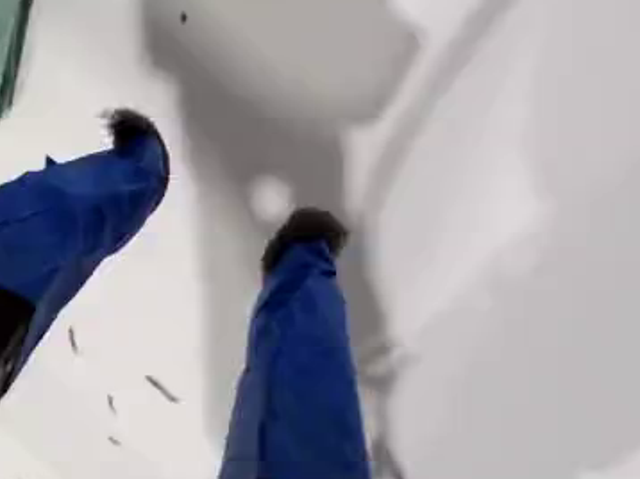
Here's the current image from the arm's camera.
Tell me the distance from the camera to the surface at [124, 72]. 30.7 centimetres
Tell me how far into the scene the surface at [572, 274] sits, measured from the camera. 29.6 centimetres
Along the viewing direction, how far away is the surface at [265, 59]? 29.5 centimetres
